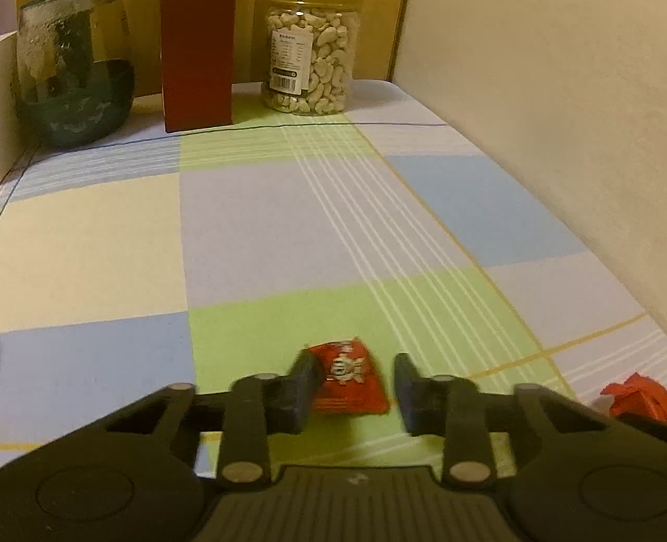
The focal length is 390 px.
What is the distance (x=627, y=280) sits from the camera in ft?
0.782

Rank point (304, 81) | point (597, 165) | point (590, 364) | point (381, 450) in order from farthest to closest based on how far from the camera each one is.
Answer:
point (304, 81)
point (597, 165)
point (590, 364)
point (381, 450)

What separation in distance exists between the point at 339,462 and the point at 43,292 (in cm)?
19.3

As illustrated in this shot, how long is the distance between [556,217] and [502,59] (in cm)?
16.9

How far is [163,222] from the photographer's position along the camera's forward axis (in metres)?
0.243

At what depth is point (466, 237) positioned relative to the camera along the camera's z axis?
0.259 metres

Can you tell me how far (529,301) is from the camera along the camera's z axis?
0.714 ft

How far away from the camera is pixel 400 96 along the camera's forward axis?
1.520ft

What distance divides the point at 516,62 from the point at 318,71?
7.72 inches

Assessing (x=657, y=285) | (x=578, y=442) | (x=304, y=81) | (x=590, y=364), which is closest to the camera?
(x=578, y=442)

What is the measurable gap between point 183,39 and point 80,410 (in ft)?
0.980

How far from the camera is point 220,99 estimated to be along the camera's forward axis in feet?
1.094

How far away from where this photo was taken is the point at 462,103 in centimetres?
39.3

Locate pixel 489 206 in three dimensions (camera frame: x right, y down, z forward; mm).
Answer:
(126, -52, 294)

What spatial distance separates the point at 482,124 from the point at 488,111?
1.7 centimetres

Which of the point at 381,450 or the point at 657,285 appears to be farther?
the point at 657,285

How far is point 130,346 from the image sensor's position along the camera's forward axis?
17.1 centimetres

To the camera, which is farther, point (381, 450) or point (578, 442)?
point (381, 450)

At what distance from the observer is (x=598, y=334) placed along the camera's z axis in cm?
20.0

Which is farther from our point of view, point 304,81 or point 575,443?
point 304,81

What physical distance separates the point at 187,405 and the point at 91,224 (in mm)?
212

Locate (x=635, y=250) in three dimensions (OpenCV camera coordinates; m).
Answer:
(0.227, -0.014, 0.228)

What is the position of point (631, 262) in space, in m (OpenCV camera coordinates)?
(0.227, -0.005, 0.233)
